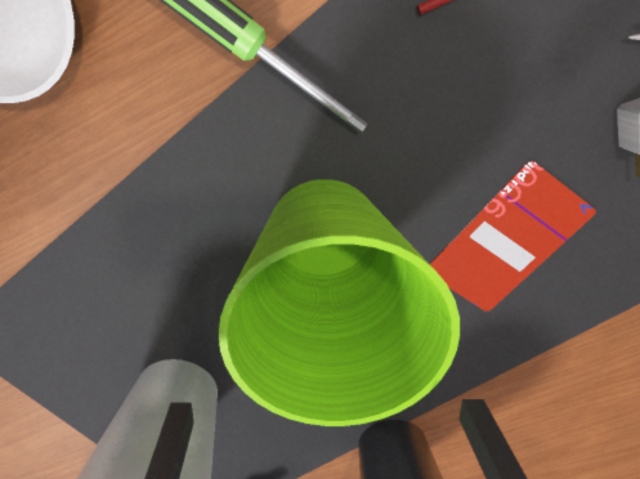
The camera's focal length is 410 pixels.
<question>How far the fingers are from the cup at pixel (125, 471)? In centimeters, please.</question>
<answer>~12.6 cm</answer>
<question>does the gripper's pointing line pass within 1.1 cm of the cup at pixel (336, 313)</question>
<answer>no</answer>
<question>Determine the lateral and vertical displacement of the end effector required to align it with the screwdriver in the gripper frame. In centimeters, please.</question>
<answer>left 4.6 cm; up 13.0 cm</answer>
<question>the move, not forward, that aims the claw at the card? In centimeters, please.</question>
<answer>right 11.7 cm; up 1.4 cm</answer>
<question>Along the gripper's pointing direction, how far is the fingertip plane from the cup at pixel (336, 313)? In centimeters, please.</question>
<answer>~7.8 cm</answer>
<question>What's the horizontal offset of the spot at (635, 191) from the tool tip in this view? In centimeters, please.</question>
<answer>right 17.9 cm</answer>
